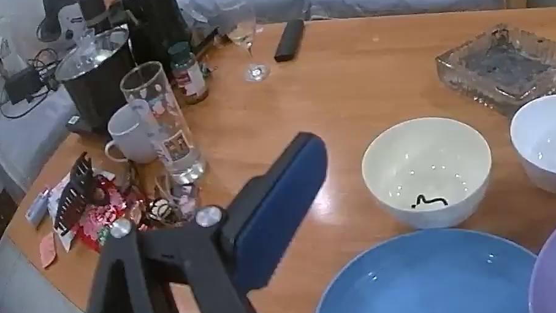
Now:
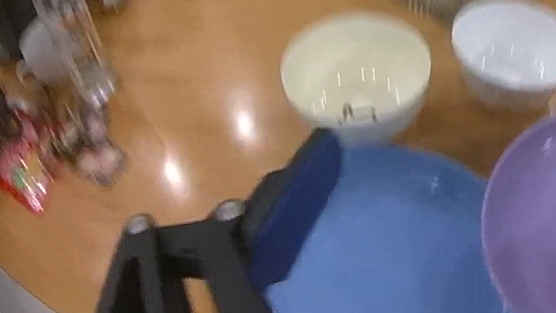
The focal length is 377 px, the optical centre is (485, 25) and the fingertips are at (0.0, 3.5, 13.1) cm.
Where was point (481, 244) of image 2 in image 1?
[529, 308]
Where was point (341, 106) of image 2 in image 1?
[415, 195]
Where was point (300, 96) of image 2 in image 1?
[378, 187]
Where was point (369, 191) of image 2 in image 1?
[432, 267]
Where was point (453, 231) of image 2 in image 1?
[509, 301]
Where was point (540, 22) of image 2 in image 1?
out of view
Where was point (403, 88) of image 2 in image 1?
[468, 177]
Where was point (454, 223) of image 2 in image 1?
[510, 294]
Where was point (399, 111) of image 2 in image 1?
[465, 198]
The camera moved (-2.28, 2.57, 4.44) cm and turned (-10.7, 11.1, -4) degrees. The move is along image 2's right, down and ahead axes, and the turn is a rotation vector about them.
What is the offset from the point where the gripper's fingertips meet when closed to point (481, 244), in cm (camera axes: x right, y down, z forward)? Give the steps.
In image 1: (529, 308)
Lens distortion: too large to triangulate
Estimated depth ≈ 16.7 cm
Right of the camera ≈ -0.2 cm
Down from the camera ≈ 11.0 cm
Offset = (right, down, depth) - fingertips = (-0.2, 11.0, 16.7) - (0.0, 3.5, 13.1) = (-0.2, 7.5, 3.6) cm
Between the fingers? no
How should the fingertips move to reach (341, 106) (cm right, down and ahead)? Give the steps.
In image 1: (415, 195)
Lens distortion: too large to triangulate
Estimated depth ≈ 30.8 cm
Right of the camera ≈ -12.7 cm
Down from the camera ≈ 7.1 cm
Offset = (right, down, depth) - fingertips = (-12.7, 7.1, 30.8) - (0.0, 3.5, 13.1) = (-12.7, 3.6, 17.7) cm
Between the fingers? no
